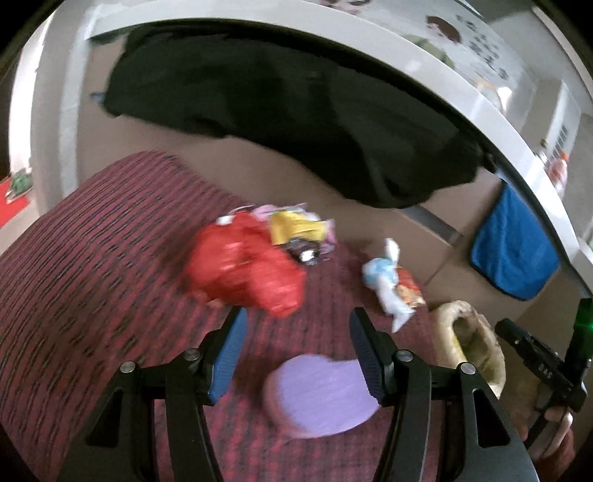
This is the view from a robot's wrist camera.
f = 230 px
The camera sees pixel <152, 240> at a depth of 22.5 cm.
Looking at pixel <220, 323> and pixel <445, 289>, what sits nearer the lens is pixel <220, 323>.
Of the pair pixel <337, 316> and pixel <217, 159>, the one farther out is pixel <217, 159>.
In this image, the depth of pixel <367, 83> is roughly 22.0 cm.
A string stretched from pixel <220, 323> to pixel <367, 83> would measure 31.9 cm.
